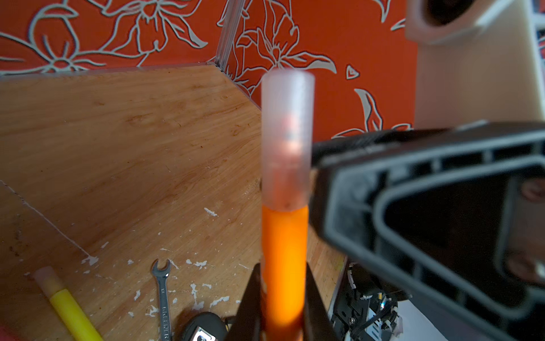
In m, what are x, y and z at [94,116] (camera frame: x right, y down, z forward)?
(-0.367, -0.088, 0.383)

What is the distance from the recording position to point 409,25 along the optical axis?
3.90 inches

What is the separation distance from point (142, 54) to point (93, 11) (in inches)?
5.16

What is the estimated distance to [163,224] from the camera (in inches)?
13.01

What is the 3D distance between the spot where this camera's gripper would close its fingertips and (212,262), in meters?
0.285

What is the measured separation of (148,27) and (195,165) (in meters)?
0.378

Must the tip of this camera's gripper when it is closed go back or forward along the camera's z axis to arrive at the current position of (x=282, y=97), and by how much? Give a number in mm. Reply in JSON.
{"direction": "back", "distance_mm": 45}

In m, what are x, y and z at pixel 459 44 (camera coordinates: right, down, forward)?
(0.083, -0.051, 0.087)

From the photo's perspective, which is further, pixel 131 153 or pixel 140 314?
pixel 131 153

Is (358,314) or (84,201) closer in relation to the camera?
(84,201)

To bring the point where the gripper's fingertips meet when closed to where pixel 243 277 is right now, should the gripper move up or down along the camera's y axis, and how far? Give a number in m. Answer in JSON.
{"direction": "down", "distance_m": 0.138}

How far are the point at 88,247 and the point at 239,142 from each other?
13.86 inches

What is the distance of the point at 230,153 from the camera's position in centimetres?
49.7

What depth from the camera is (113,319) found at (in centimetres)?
24.2

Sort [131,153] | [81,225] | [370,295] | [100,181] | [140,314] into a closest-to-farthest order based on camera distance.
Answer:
1. [140,314]
2. [81,225]
3. [100,181]
4. [131,153]
5. [370,295]

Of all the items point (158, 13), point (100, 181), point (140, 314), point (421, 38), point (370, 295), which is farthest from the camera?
point (158, 13)

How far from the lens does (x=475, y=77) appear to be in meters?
0.083

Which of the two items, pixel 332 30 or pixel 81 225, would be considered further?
pixel 332 30

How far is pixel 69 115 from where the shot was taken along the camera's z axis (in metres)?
0.361

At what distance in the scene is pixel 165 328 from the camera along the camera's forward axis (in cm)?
25.5

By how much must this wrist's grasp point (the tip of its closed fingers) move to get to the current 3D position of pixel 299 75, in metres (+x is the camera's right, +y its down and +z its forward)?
(0.007, -0.072, -0.045)

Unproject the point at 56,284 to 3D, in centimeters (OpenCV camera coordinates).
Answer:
(-27.5, 14.0, 23.7)

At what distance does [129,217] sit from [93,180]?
8.6 centimetres

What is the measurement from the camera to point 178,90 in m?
0.542

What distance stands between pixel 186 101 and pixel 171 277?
0.415 meters

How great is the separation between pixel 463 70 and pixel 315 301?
113mm

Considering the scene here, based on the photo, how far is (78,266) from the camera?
254mm
